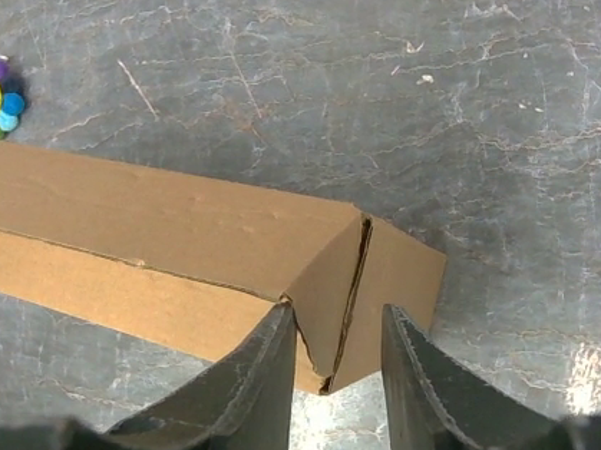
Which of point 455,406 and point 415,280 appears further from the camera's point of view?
point 415,280

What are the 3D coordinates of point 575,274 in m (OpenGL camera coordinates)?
(0.165, -0.030, -0.323)

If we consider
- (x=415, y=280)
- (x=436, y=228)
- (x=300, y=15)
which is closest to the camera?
(x=415, y=280)

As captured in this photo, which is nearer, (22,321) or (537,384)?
(537,384)

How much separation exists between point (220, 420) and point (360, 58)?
349 millimetres

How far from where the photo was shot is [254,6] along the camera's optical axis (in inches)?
16.78

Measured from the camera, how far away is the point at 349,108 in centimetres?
38.9

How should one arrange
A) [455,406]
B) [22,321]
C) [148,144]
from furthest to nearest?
[22,321]
[148,144]
[455,406]

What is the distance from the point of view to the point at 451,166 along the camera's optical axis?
14.09 inches

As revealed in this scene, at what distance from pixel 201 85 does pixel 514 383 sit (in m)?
0.31

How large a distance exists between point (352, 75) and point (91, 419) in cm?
32.7

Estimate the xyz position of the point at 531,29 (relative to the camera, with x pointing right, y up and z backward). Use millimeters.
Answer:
(147, 125, -347)

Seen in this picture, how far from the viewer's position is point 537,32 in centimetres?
34.6

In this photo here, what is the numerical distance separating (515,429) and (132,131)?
0.43 meters

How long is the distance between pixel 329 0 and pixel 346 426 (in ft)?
0.97

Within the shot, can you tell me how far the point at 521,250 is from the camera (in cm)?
33.6

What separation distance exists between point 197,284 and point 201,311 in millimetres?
13

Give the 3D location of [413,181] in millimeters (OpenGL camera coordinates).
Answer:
(75, 29, -366)

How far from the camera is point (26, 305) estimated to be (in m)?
0.48

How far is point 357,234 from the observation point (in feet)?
0.63

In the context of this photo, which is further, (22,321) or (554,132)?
(22,321)

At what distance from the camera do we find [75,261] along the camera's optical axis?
0.675ft

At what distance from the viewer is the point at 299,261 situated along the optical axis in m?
0.17
